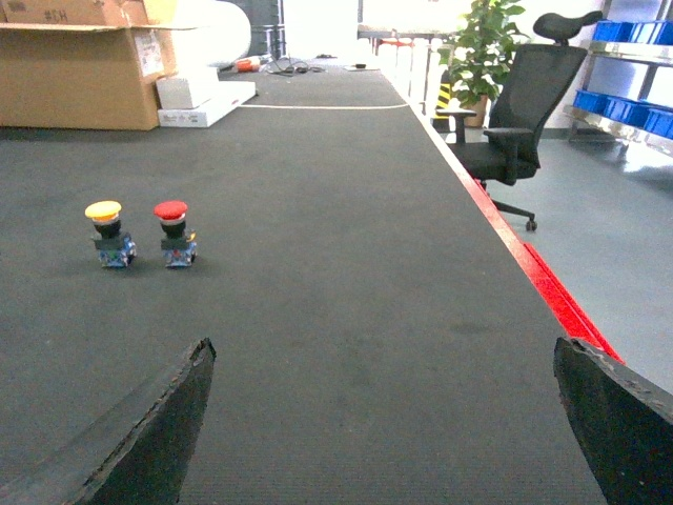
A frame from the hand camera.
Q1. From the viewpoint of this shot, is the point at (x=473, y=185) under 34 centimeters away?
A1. No.

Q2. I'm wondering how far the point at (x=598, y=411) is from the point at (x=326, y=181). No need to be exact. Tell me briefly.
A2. 77 centimeters or so.

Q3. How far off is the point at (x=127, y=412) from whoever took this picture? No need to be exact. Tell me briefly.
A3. 7 centimeters, roughly.

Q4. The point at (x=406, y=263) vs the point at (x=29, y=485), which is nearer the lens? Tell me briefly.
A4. Should be the point at (x=29, y=485).

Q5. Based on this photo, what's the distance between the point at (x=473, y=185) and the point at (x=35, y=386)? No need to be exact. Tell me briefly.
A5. About 74 centimeters apart.

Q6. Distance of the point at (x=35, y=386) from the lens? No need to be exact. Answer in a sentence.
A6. It's roughly 37 centimeters from the lens.

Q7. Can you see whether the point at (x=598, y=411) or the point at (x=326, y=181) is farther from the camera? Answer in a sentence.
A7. The point at (x=326, y=181) is further away.

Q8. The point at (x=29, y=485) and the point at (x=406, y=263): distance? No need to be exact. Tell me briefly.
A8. Somewhere around 52 centimeters.

